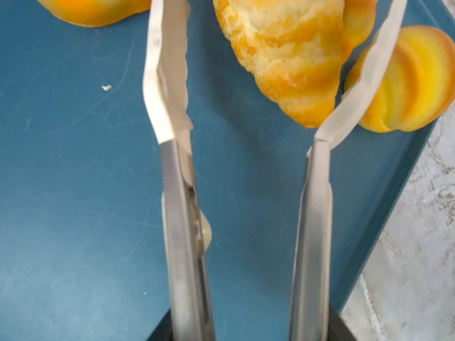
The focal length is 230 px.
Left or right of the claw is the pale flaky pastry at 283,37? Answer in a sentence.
Relative to the end effector, the pale flaky pastry at 283,37 falls on the right.
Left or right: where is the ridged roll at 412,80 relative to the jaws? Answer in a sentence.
To grasp the ridged roll at 412,80, the jaws have to slide right.
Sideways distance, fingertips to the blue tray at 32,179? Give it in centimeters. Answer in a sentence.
Measured left/right from the fingertips, the blue tray at 32,179 sits 11.0 cm to the left.
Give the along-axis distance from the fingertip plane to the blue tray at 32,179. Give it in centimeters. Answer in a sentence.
Along the gripper's pointing direction, the blue tray at 32,179 lies ahead of the fingertips by 4.3 cm.
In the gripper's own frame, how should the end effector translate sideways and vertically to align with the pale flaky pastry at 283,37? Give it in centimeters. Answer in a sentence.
It's 1.7 cm to the right and 9.1 cm up in the gripper's frame.
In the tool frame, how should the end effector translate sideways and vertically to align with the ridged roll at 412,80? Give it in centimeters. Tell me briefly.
You'd move 10.5 cm to the right and 6.9 cm up.
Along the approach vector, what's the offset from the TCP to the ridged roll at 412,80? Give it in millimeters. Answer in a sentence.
The axial distance from the jaws to the ridged roll at 412,80 is 93 mm.
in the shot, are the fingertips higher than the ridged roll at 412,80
No.
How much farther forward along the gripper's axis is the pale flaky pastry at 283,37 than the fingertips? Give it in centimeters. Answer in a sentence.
Only counting the approach direction, the pale flaky pastry at 283,37 is forward of the fingertip plane by 6.2 cm.
